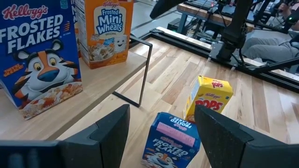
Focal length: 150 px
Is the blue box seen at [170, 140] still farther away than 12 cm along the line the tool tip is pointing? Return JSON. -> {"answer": false}
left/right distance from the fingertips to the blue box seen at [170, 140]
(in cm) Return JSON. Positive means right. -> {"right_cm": 1.8}
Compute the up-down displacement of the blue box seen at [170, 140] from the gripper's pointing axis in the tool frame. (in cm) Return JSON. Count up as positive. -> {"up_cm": -9.2}
